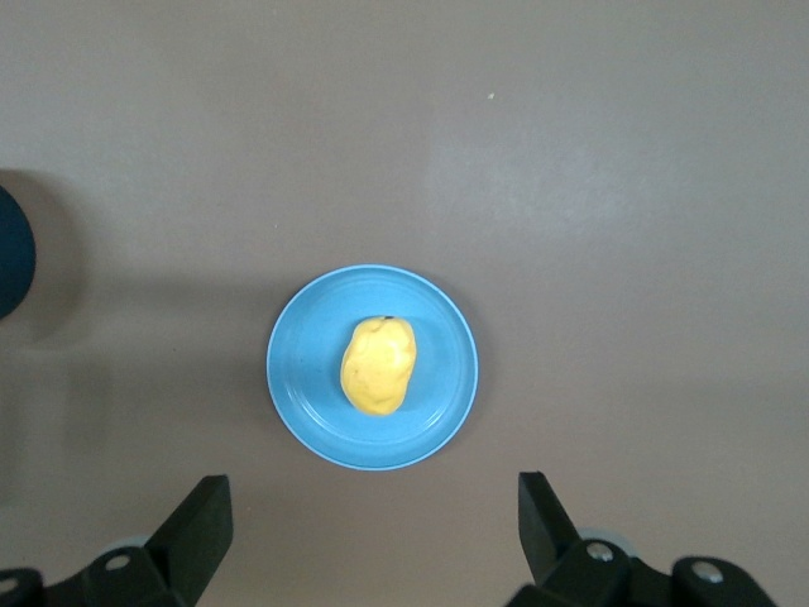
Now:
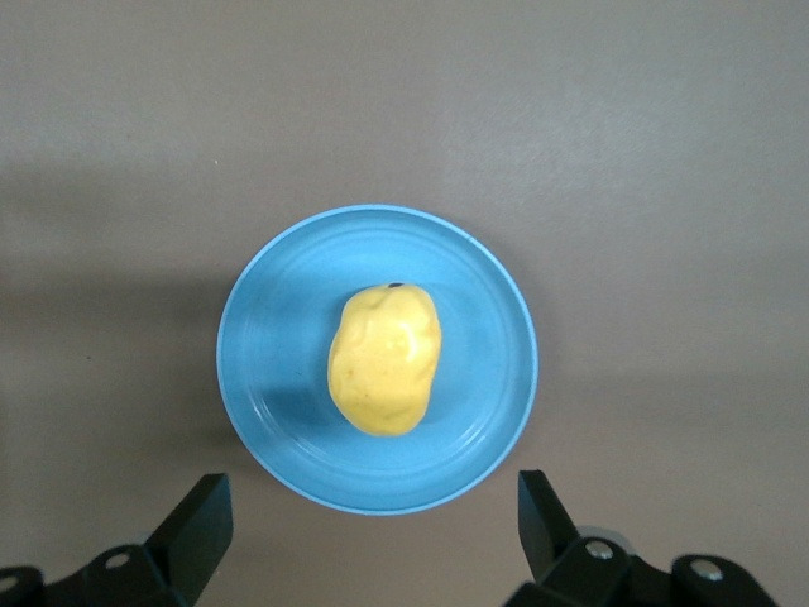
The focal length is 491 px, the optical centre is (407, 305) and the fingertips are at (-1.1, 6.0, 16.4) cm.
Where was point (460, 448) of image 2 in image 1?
[425, 427]
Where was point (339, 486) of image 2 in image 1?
[341, 448]
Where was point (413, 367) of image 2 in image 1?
[397, 371]
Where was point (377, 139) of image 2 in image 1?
[383, 220]
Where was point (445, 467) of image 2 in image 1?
[414, 440]
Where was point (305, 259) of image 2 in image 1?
[330, 295]
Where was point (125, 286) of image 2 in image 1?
[205, 302]
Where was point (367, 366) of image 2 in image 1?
[367, 368]
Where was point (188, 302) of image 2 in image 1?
[248, 318]
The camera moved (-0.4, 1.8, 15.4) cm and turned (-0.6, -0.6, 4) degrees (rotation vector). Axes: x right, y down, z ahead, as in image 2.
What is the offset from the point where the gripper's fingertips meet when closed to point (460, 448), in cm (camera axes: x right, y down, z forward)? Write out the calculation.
Match in image 1: (425, 427)
Lens distortion: small
Corrected for the turn = (425, 427) rotated by (0.6, 0.6, -4) degrees = (438, 420)
Parallax in y = 420 - 448 = -28 px
Pixels from centre = 420 - 305 = 115 px
Depth = (focal length * move down - pixels from centre * move ahead) / parallax = (491 * 1.8 - 115 * 15.4) / (-28) = (883.8 - 1771) / (-28) = -887.2 / (-28) = 31.7 cm
Right of the camera = (x - centre x) * depth / focal length = (460 - 407) * 31.7 / 491 = 3.4 cm
Down from the camera = (y - centre y) * depth / focal length = (448 - 305) * 31.7 / 491 = 9.2 cm
From the fingertips = (right, down, depth) - fingertips = (3.4, 9.2, 31.7) - (-1.1, 6.0, 16.4) = (4.5, 3.2, 15.3) cm
Between the fingers? no
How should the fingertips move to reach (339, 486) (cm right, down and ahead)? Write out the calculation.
Match in image 1: (341, 448)
Lens distortion: small
Corrected for the turn = (341, 448) rotated by (0.6, 0.6, -4) degrees = (356, 446)
Parallax in y = 446 - 486 = -40 px
Pixels from centre = 446 - 305 = 141 px
Depth = (focal length * move down - pixels from centre * move ahead) / parallax = (491 * 1.8 - 141 * 15.4) / (-40) = (883.8 - 2171.4) / (-40) = -1287.6 / (-40) = 32.2 cm
Right of the camera = (x - centre x) * depth / focal length = (339 - 407) * 32.2 / 491 = -4.5 cm
Down from the camera = (y - centre y) * depth / focal length = (486 - 305) * 32.2 / 491 = 11.9 cm
From the fingertips = (right, down, depth) - fingertips = (-4.5, 11.9, 32.2) - (-1.1, 6.0, 16.4) = (-3.4, 5.9, 15.8) cm
Between the fingers? no
